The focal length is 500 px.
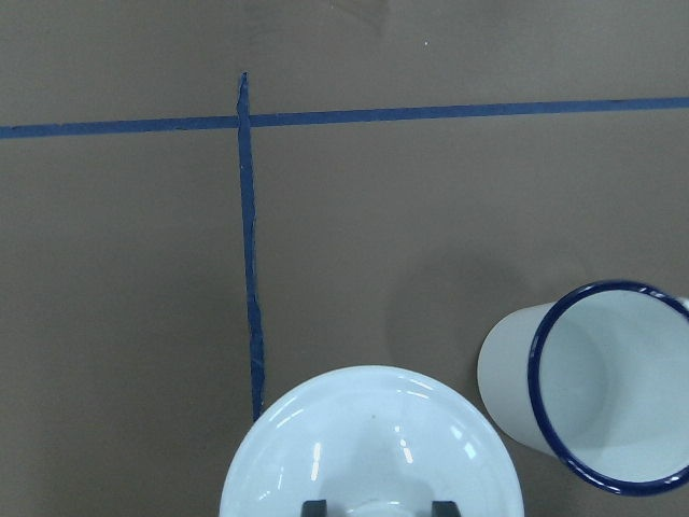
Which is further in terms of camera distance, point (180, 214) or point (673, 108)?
point (673, 108)

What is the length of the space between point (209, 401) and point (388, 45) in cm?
30.2

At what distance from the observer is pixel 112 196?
36.2cm

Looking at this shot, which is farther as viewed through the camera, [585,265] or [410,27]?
[410,27]

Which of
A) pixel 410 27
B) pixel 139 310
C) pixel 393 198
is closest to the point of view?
pixel 139 310

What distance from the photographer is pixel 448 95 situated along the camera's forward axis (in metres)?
0.397

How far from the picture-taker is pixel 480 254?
14.77 inches

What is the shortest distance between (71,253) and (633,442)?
391mm

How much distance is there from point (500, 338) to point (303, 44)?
268 millimetres

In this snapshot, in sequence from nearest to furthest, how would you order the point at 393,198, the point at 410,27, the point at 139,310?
the point at 139,310
the point at 393,198
the point at 410,27

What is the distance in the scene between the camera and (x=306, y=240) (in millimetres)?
367

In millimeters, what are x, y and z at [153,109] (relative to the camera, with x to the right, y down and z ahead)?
(-144, -114, 376)

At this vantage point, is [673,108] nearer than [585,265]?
No

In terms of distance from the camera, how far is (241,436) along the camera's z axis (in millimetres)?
339

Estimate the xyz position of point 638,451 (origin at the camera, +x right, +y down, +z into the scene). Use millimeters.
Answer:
(174, 113, 295)

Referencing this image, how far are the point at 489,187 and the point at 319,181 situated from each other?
131 mm

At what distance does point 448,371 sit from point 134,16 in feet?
1.183

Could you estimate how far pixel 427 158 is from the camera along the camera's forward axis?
0.386m

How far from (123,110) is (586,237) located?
0.364 meters

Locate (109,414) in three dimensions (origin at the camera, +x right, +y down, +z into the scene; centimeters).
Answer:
(-15.8, 10.2, 33.5)

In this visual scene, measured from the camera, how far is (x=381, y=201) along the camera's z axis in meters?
0.377

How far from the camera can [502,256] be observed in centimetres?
37.6

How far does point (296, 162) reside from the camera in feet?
1.238
